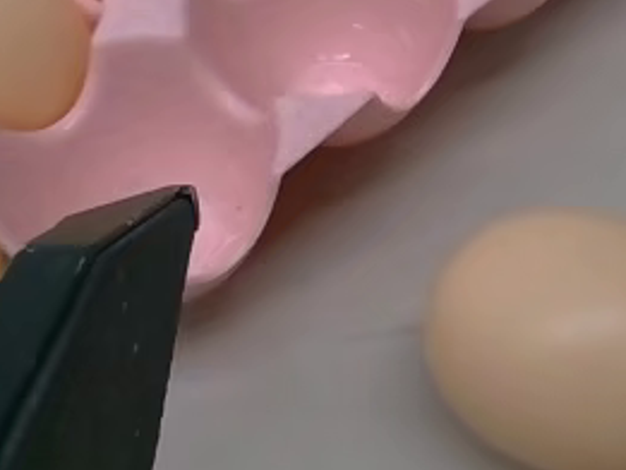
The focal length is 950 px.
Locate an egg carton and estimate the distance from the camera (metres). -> (298, 58), 0.184 meters
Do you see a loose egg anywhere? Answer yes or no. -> Yes.
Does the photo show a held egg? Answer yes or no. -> No.
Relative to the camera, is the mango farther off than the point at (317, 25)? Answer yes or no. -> This photo doesn't show any mango.
